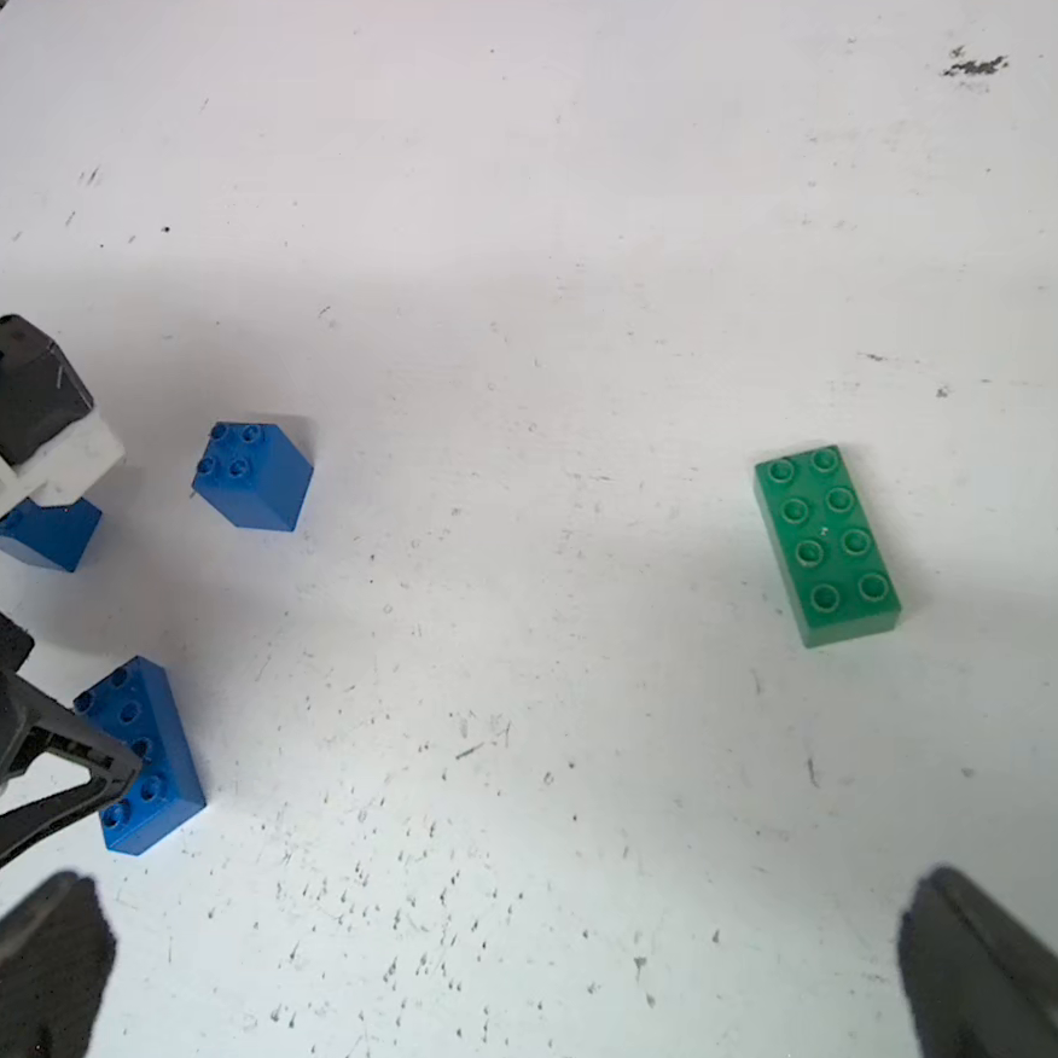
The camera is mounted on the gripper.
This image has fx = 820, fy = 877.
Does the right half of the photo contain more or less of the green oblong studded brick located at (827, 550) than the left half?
more
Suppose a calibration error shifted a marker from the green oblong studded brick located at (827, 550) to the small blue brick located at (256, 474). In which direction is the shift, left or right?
left
